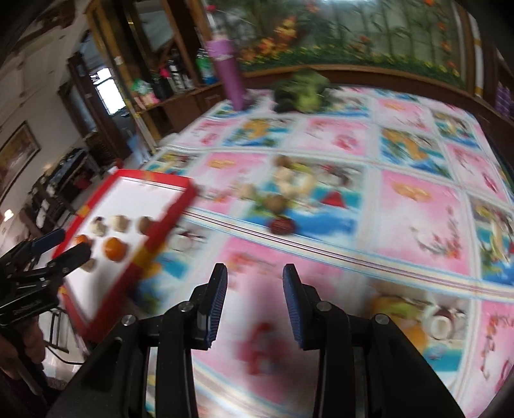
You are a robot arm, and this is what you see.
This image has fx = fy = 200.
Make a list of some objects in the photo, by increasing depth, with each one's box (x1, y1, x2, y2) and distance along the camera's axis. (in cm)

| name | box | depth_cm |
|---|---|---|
| brown round nut | [268, 217, 296, 235] | 18.6 |
| brown round nut | [263, 194, 288, 215] | 20.3 |
| orange fruit | [103, 237, 128, 262] | 21.0 |
| brown round nut | [138, 216, 155, 235] | 23.3 |
| white mushroom | [297, 173, 317, 196] | 23.5 |
| white mushroom | [237, 183, 256, 200] | 23.6 |
| white mushroom | [110, 215, 130, 232] | 24.4 |
| brown round nut | [274, 155, 292, 168] | 24.7 |
| white mushroom | [90, 217, 107, 237] | 25.0 |
| purple tumbler | [206, 38, 249, 111] | 35.9 |

